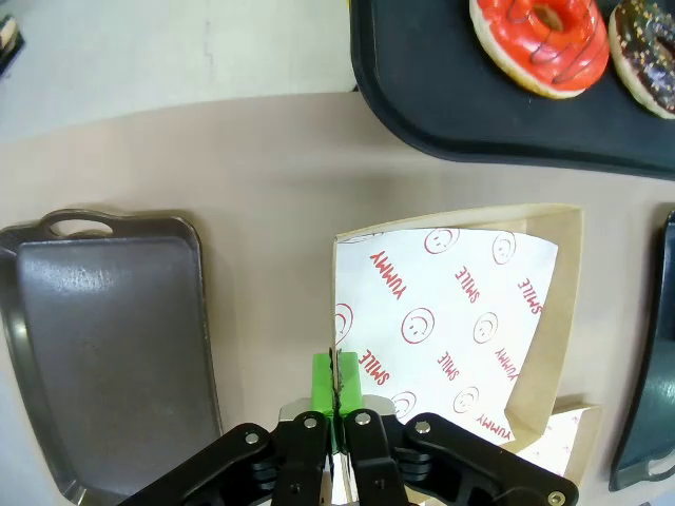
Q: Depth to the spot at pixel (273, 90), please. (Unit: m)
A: 0.319 meters.
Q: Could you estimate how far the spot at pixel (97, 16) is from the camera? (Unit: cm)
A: 30.6 centimeters.
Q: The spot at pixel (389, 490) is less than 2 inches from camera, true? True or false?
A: False.
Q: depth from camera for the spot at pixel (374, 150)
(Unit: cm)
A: 32.5 centimeters.
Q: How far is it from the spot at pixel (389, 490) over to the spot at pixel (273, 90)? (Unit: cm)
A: 32.6 centimeters.
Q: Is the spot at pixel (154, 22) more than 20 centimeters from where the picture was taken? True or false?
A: True.
